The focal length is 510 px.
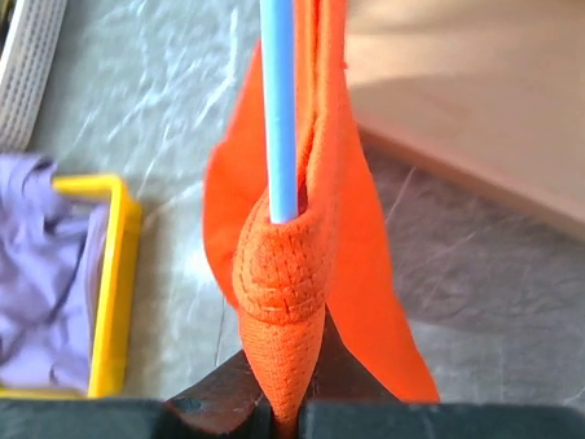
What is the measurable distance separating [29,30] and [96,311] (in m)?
0.373

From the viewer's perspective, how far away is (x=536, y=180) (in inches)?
18.61

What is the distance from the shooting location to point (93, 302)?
20.99 inches

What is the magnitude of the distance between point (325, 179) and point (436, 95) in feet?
1.570

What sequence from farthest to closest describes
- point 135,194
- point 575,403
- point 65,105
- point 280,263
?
point 65,105
point 135,194
point 575,403
point 280,263

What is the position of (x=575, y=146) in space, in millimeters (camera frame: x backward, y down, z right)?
(-469, -69, 267)

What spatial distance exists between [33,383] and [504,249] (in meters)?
0.518

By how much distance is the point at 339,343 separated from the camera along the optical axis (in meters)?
0.105

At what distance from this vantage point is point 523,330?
0.447 meters

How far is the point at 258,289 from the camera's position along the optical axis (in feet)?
0.259

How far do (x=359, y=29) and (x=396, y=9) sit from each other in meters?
0.045

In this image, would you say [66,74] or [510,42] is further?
[66,74]

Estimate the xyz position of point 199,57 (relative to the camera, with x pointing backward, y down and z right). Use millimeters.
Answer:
(-644, -198, -113)

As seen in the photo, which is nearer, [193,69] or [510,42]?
[510,42]

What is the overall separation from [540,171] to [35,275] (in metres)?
0.556

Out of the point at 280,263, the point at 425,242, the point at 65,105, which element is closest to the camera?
the point at 280,263

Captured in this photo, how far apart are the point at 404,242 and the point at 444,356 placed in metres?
0.117

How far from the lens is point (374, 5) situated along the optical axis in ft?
1.887

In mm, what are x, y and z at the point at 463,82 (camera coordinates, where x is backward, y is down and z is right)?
(-520, -140, 176)

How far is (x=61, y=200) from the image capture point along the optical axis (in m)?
0.595

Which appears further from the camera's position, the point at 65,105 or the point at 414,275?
the point at 65,105

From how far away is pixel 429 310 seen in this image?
47.9 centimetres

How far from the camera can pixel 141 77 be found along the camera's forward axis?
0.666 metres
